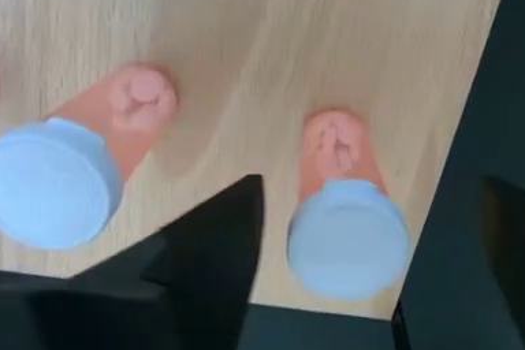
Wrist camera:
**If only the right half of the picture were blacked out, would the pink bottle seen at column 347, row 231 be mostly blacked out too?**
yes

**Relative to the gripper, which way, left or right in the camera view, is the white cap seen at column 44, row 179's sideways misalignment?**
left

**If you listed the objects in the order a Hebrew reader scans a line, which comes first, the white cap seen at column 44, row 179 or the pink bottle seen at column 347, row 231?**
the pink bottle

